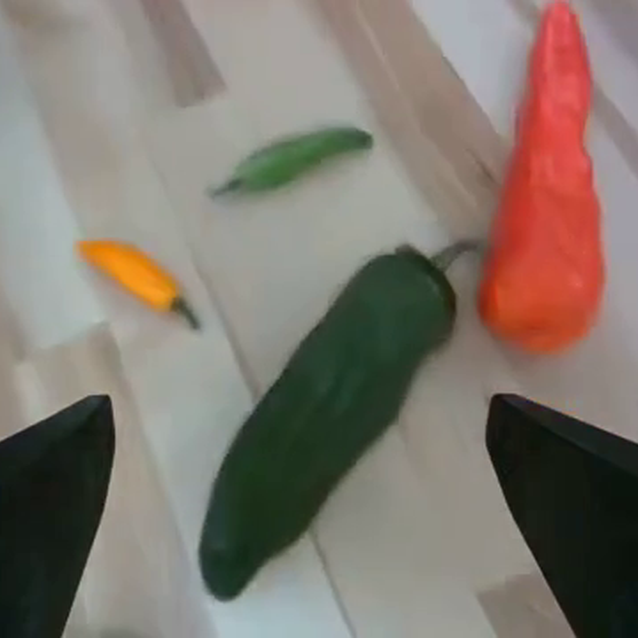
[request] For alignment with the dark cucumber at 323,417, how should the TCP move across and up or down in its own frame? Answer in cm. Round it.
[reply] 1 centimeter right and 4 centimeters down
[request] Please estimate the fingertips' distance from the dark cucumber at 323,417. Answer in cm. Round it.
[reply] ~8 centimeters
